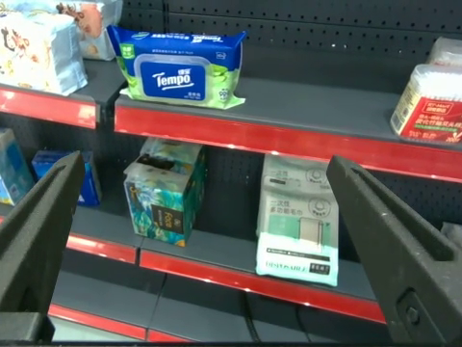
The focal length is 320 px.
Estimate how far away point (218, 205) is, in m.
0.84
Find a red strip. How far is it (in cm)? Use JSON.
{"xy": [51, 107], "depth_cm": 50.0}
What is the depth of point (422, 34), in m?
0.58
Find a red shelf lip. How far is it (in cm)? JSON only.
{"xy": [417, 160], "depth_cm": 41.9}
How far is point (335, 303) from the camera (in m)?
0.68
